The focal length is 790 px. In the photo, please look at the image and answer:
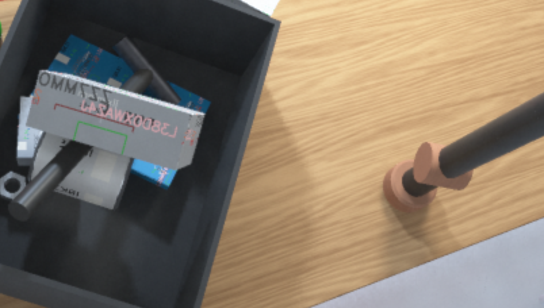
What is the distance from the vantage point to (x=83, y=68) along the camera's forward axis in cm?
104.9

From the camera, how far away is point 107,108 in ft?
2.730

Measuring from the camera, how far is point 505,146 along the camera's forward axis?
2.971 feet

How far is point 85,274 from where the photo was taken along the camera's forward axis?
0.990m

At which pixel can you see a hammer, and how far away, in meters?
(79, 150), 0.872 meters

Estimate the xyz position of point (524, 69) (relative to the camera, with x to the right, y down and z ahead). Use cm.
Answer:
(41.0, -13.8, 129.9)

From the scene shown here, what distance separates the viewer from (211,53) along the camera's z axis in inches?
43.25

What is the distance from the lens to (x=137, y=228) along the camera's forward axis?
1028mm

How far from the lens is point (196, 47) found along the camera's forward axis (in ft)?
3.591

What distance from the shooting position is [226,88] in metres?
1.129
